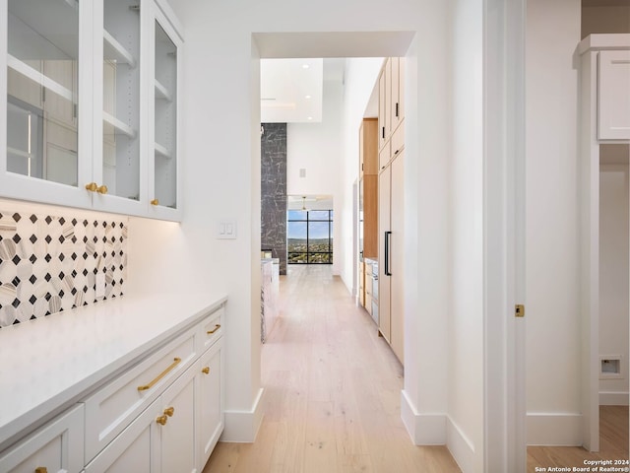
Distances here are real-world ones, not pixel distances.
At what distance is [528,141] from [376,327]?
3150 mm

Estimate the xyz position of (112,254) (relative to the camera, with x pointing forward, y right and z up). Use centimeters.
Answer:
(189, -112, -10)

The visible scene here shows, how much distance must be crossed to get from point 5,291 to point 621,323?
3357 millimetres

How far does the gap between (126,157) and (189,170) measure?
1.82 feet

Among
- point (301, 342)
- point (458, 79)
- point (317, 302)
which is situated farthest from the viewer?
point (317, 302)

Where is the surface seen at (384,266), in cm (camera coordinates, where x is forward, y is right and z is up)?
(368, 74, -32)

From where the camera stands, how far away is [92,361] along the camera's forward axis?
2.89 ft

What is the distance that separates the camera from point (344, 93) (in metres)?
9.97

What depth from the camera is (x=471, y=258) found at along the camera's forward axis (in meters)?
1.67

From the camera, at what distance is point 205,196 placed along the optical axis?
6.57ft

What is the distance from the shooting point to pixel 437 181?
199 centimetres

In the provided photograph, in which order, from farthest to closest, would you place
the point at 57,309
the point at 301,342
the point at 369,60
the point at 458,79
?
the point at 369,60 > the point at 301,342 > the point at 458,79 > the point at 57,309

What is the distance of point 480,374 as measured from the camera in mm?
1566

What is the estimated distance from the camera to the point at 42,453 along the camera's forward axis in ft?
2.29

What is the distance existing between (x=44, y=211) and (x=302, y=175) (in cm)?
938

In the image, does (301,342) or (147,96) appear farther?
(301,342)

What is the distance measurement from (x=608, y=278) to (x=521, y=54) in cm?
173

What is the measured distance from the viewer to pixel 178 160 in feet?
6.34

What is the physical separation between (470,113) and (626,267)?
1679 mm

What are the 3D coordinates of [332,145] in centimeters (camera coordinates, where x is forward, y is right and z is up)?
(1063, 53, 282)

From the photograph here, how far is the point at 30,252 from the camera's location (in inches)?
53.6

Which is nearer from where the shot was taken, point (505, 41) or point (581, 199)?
point (505, 41)

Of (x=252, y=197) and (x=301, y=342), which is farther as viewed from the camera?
(x=301, y=342)
